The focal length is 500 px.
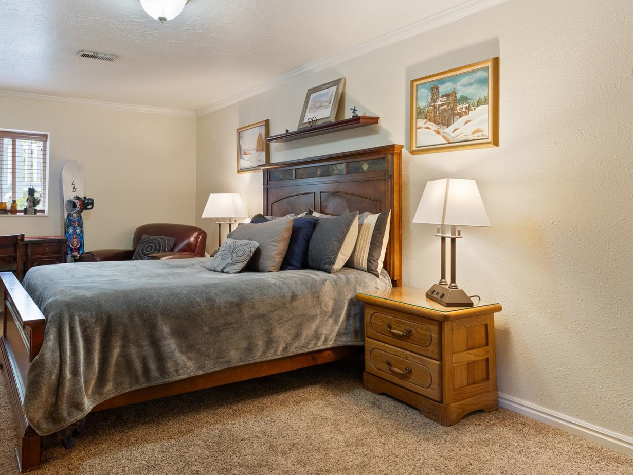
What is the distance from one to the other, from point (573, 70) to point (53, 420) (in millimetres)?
2966

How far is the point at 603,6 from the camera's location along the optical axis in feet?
8.24

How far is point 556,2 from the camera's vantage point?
2677 millimetres

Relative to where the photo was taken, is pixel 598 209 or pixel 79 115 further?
pixel 79 115

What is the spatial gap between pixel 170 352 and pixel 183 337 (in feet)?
0.31

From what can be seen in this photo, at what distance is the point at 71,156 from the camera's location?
17.4 ft

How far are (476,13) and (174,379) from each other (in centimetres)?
269

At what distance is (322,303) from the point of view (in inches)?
120

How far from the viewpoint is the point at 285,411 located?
279 centimetres

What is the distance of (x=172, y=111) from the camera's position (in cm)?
595

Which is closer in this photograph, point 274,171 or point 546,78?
point 546,78

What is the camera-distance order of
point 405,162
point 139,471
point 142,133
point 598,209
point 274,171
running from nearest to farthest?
point 139,471 < point 598,209 < point 405,162 < point 274,171 < point 142,133

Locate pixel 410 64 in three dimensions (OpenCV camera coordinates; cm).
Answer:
(62, -118, 342)

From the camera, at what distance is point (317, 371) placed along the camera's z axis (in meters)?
3.45

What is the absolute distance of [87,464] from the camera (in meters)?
2.14

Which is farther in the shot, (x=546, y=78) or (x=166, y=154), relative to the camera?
(x=166, y=154)

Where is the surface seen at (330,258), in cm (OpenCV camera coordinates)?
(8, 13, 332)

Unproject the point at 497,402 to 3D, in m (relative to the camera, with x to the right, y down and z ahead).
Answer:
(1.00, 0.92, 2.98)

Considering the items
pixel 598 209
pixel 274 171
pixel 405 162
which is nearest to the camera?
pixel 598 209

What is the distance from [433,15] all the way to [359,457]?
259cm

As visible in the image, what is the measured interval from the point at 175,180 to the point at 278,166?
7.07ft

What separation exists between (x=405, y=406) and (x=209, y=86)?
3.51 metres

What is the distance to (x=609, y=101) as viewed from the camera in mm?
2518
